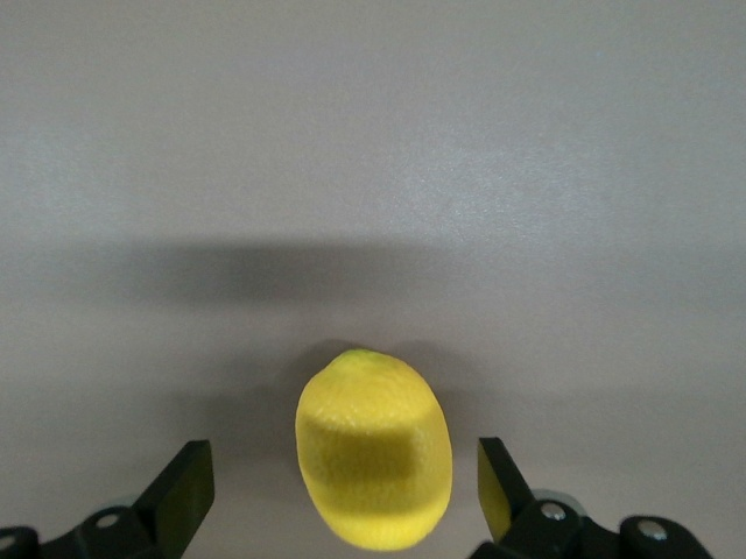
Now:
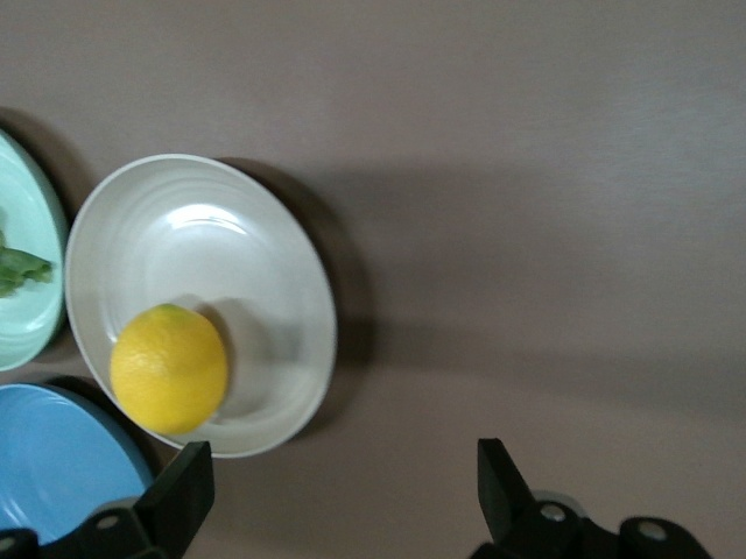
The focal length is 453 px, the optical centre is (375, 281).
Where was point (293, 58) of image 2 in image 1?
out of view
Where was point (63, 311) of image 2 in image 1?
out of view
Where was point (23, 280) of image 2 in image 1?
out of view
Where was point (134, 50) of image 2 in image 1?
out of view
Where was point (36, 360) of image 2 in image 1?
out of view
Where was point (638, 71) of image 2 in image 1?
out of view
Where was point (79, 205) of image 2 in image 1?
out of view
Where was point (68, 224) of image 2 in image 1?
out of view
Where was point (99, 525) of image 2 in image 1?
on the gripper
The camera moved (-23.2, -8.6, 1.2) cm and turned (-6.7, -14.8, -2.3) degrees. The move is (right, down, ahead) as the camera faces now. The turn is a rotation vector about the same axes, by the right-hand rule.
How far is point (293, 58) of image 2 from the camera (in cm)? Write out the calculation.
In image 1: out of view, so can't triangulate
Depth by eye ~ 25.2 cm
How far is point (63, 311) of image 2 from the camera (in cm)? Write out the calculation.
In image 1: out of view, so can't triangulate
Depth by eye ~ 33.4 cm
